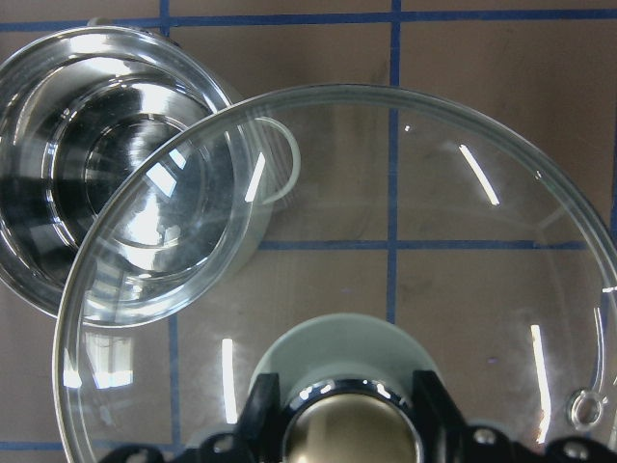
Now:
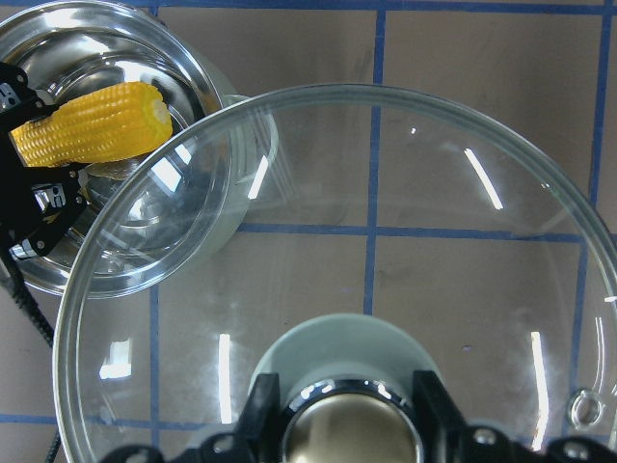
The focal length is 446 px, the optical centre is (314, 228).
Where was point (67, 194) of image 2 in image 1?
moved
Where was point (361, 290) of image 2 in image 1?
[384, 306]
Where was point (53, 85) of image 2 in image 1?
[67, 110]
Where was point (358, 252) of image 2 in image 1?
[380, 267]
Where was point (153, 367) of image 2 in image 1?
[176, 391]
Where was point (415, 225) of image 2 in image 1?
[437, 237]
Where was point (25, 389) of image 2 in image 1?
[46, 416]
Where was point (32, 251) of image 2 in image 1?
moved
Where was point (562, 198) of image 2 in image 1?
moved
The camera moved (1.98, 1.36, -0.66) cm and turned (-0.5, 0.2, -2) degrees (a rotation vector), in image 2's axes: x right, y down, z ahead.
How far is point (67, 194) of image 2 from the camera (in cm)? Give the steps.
Match in image 1: it moved, so can't triangulate
Depth ≈ 33.7 cm
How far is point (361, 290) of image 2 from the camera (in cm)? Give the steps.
Match in image 1: (384, 306)
Lens distortion: small
With the camera's turn undone = (384, 306) rotated by (0.5, -0.2, 2) degrees = (380, 304)
Shift in x = 380 − 361 = 19 px
Pixels from centre = 380 − 314 = 66 px
Depth = (focal length × move right − pixels from centre × move ahead) / shift = (446 × 1.98 − 66 × (-0.66)) / 19 = (883.08 − (-43.56)) / 19 = 926.64 / 19 = 48.8 cm
